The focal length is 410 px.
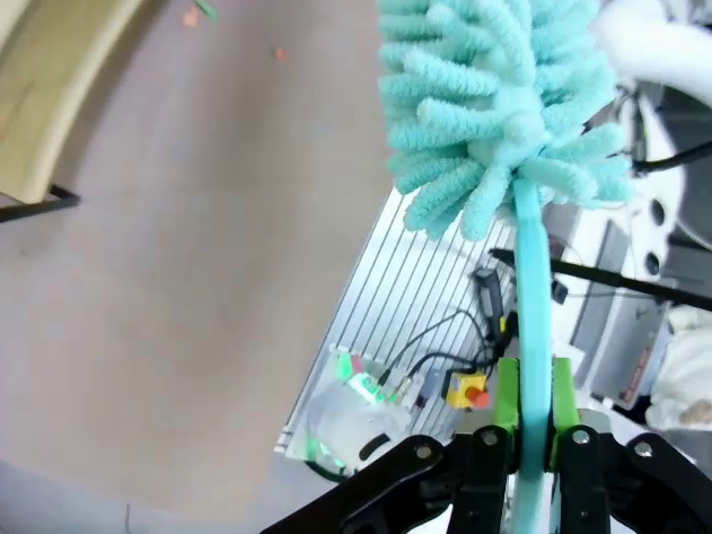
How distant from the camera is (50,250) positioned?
0.373 meters

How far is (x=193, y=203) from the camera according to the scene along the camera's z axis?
50.4cm

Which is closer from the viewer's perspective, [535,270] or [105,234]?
[535,270]

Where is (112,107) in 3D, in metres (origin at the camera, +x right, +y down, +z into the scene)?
(-0.293, -0.195, 0.407)

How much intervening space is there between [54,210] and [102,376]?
0.209 metres

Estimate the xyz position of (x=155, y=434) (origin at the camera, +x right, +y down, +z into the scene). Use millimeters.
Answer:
(-277, 225, 479)

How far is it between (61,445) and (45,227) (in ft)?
0.875

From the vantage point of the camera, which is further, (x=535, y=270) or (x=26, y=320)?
(x=26, y=320)

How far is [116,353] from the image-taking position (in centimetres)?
44.0

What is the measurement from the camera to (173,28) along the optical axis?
44.3cm

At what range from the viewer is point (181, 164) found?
1.595 feet

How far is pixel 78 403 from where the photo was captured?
0.401 m

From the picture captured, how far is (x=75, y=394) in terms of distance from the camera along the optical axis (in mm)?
398

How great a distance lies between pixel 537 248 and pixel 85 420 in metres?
0.528

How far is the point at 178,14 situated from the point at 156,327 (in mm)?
423

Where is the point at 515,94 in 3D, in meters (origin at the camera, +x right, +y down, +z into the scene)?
(0.049, -0.054, 0.113)

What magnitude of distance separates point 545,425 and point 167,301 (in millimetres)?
487

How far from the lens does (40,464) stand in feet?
1.163

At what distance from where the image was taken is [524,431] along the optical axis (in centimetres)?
10.9

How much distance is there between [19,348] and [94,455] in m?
0.172
